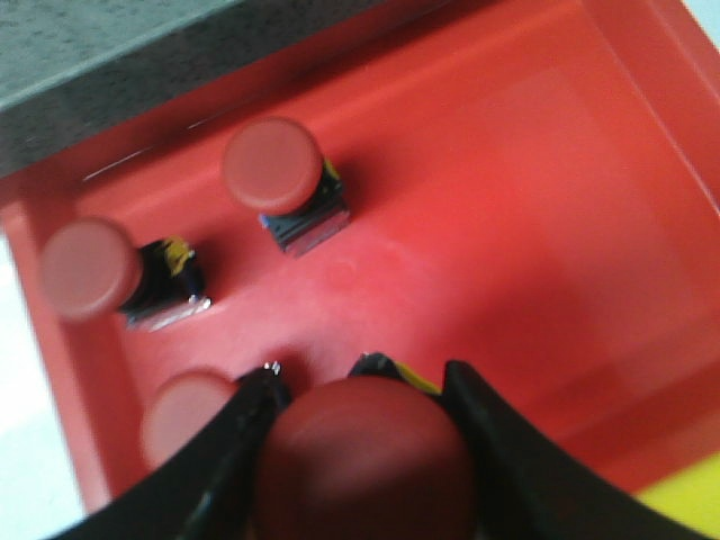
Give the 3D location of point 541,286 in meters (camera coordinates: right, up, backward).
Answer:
(0.086, -0.013, -0.258)

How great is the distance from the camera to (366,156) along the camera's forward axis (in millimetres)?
281

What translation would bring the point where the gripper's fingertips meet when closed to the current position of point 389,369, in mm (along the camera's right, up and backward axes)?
(5, 6, -13)

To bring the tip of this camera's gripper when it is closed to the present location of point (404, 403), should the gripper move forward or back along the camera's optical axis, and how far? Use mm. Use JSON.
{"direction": "back", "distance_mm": 25}

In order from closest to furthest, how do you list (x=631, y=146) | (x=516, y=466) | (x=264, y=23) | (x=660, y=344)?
(x=516, y=466)
(x=264, y=23)
(x=660, y=344)
(x=631, y=146)

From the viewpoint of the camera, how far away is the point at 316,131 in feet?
0.94

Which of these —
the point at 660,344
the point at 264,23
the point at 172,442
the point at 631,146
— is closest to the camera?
the point at 172,442

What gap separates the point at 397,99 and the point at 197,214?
11.9cm

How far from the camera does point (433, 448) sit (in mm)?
87

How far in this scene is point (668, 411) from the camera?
0.769ft

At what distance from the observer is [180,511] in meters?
0.07

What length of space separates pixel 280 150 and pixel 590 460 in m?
0.18

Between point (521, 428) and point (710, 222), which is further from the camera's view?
point (710, 222)

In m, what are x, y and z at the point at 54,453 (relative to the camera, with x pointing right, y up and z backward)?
(-0.145, -0.094, -0.268)

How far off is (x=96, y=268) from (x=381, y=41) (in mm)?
182

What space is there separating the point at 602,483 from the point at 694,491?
8.26 inches

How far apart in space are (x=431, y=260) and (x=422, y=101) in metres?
0.08

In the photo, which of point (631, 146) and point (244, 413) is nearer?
point (244, 413)

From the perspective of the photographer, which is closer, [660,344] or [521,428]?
[521,428]

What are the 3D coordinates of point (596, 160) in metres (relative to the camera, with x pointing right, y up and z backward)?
(0.115, 0.047, -0.268)

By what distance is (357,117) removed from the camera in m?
0.29

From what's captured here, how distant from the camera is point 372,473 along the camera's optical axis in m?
0.08

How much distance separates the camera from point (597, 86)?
0.905 ft

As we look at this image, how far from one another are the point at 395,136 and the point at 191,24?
11.3 cm

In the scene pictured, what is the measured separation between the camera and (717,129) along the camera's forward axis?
0.25 m

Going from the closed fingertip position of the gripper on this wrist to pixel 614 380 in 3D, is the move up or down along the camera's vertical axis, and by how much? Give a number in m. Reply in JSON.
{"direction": "down", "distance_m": 0.023}

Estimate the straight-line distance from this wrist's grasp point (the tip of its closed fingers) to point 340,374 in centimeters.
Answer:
14.6
